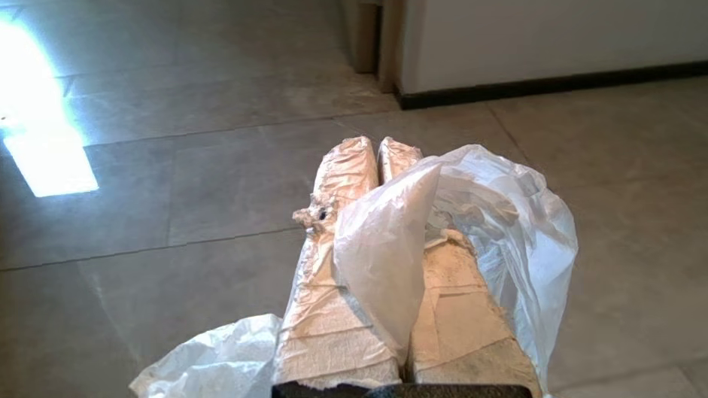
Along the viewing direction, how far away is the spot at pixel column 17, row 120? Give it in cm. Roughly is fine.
125cm
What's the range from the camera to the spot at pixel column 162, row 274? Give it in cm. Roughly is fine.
91cm
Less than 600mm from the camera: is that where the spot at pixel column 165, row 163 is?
no
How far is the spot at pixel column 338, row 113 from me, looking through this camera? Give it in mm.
1297mm
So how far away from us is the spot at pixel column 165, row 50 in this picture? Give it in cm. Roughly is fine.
154cm
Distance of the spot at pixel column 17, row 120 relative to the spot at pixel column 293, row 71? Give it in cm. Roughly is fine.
76cm
